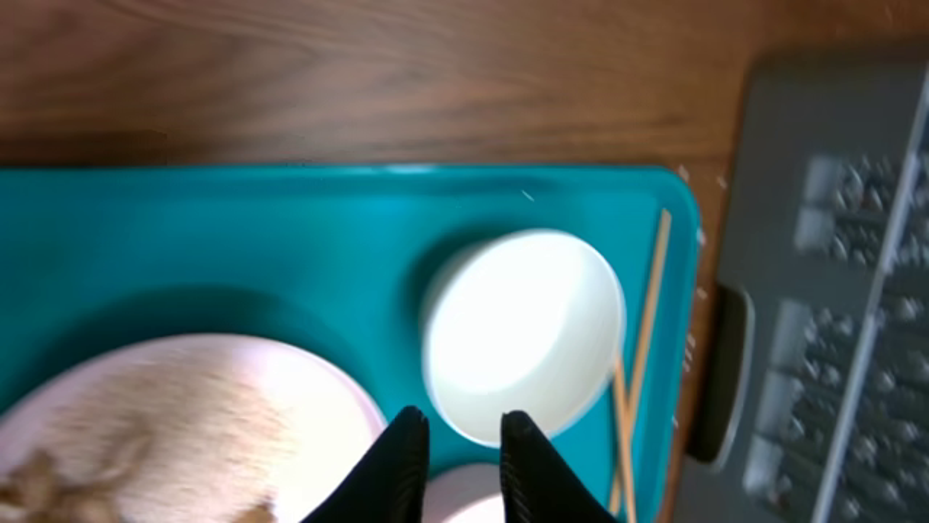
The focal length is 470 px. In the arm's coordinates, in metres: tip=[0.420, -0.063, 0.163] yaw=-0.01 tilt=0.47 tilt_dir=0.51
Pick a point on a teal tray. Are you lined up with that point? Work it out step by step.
Teal tray: at (288, 254)
Where the gripper would land: (335, 260)
Gap right in the image: about -0.023 m
Gap up in the image: about 0.005 m
Image right, in the arm's axes = (cos(yaw), sin(yaw)) = (cos(-0.01), sin(-0.01)) = (1.000, -0.010)
Image up, in the arm's axes = (-sin(yaw), cos(yaw)) = (0.010, 1.000)
Move = gap right * image right + gap up * image up = -0.023 * (1.000, -0.010) + 0.005 * (0.010, 1.000) = (-0.023, 0.005) m
Target = tip + move = (0.420, -0.063) + (-0.023, 0.005) = (0.397, -0.058) m
Distance to move = sqrt((-0.023)^2 + 0.005^2) = 0.024 m
Lined up (within 0.02 m)? 0.024 >= 0.02, so no
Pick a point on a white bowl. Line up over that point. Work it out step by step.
White bowl: at (524, 313)
Where the gripper would land: (335, 260)
Gap right in the image: about 0.112 m
Gap up in the image: about -0.043 m
Image right, in the arm's axes = (cos(yaw), sin(yaw)) = (cos(-0.01), sin(-0.01)) = (1.000, -0.010)
Image up, in the arm's axes = (-sin(yaw), cos(yaw)) = (0.010, 1.000)
Move = gap right * image right + gap up * image up = 0.112 * (1.000, -0.010) + (-0.043) * (0.010, 1.000) = (0.112, -0.044) m
Target = tip + move = (0.420, -0.063) + (0.112, -0.044) = (0.532, -0.107) m
Distance to move = sqrt(0.112^2 + (-0.044)^2) = 0.120 m
Lined up before moving (within 0.02 m)? 0.120 >= 0.02, so no
